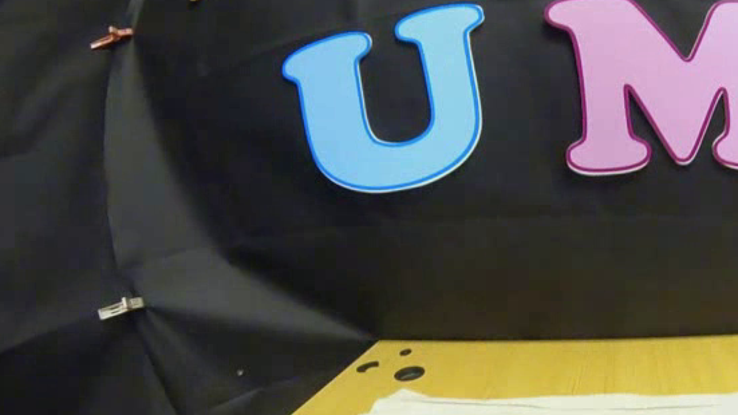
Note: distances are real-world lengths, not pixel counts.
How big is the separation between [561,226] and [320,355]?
1.885 feet

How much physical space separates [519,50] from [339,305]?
0.585 m

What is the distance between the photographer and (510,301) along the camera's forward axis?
0.628 meters

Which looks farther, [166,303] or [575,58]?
[166,303]

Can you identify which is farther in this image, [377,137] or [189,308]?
[189,308]

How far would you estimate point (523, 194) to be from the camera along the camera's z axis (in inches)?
22.19

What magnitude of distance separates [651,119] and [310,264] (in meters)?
0.613

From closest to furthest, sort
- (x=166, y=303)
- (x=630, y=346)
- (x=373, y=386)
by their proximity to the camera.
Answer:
(x=630, y=346) → (x=373, y=386) → (x=166, y=303)

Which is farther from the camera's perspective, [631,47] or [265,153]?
[265,153]

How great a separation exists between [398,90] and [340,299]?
433 mm

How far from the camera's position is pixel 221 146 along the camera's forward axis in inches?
31.09

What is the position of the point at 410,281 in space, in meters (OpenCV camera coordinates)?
(0.068, 0.140, 0.702)

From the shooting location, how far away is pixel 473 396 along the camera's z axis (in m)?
0.530

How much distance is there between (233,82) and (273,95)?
109 millimetres

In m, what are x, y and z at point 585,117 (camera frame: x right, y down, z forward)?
(0.260, -0.144, 0.487)

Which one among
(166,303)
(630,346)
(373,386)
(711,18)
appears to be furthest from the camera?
(166,303)

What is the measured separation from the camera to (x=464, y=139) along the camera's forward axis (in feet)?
1.882

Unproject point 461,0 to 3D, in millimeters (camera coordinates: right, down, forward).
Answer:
(97, -338, 535)

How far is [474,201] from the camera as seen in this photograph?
1.968 feet

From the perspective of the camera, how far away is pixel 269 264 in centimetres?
81.9

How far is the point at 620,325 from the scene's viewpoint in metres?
0.547

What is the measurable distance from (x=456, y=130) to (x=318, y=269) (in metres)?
0.381

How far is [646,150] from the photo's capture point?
1.506 feet
